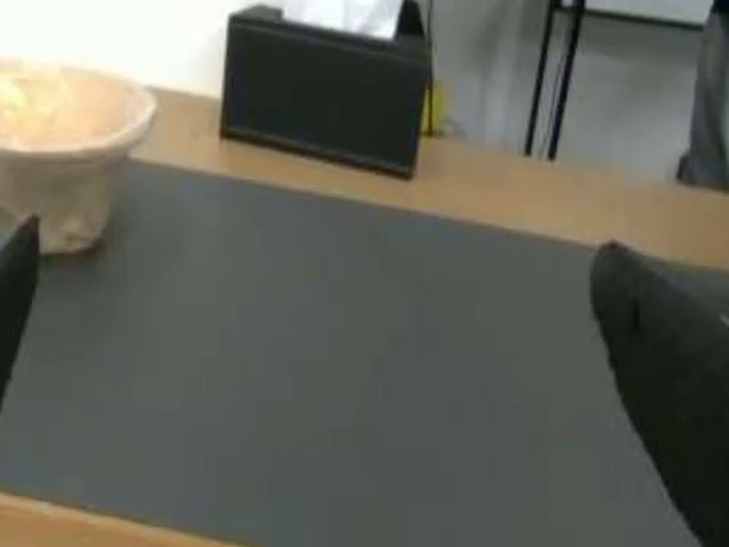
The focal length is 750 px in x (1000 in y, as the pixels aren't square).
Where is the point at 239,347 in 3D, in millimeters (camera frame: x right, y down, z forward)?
(-72, 32, 423)

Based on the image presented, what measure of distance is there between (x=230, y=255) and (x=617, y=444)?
0.855 feet

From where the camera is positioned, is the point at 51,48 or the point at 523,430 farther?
the point at 51,48

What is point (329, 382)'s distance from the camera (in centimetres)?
41.3

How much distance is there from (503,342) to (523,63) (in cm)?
271.4

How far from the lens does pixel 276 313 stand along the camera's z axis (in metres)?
0.463

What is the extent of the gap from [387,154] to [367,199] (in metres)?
0.083

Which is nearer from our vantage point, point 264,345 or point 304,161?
point 264,345

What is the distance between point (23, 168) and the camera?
397 millimetres

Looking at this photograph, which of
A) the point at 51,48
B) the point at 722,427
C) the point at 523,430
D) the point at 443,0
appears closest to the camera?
the point at 722,427

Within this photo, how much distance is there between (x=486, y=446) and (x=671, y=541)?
87 mm

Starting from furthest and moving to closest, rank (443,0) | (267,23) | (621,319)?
1. (443,0)
2. (267,23)
3. (621,319)

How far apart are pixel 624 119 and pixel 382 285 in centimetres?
273.8

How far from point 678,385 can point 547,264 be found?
52.1cm

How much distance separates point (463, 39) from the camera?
3.062 m

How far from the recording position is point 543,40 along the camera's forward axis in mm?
3039

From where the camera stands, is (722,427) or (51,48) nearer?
(722,427)

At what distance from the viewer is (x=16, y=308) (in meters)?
0.113

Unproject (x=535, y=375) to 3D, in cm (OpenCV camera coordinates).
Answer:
(9.9, 4.5, 46.7)

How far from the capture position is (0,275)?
0.348 ft

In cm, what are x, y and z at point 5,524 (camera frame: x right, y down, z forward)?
(-15.0, 7.9, 29.5)

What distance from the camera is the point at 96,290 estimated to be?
0.441m

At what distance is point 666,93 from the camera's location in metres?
3.015
